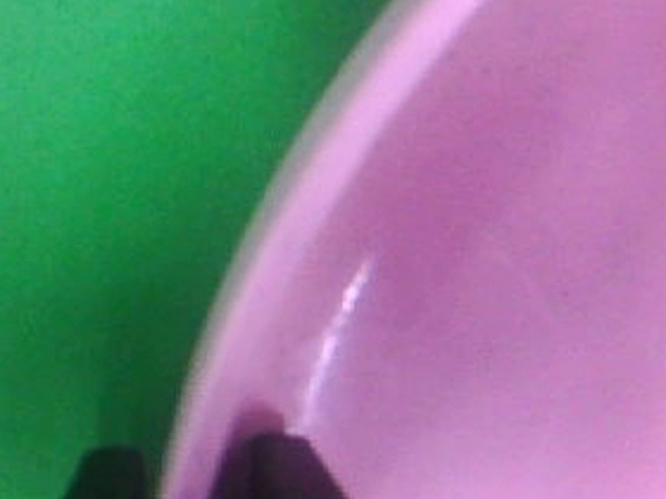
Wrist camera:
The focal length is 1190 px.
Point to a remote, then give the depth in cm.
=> There isn't a remote in this view.
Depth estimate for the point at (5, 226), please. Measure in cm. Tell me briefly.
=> Approximately 10.6 cm.
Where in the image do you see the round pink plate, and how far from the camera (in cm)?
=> (595, 286), 11.9 cm
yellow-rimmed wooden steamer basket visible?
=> no
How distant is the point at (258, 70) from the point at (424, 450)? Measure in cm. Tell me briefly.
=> Just about 4.1 cm.
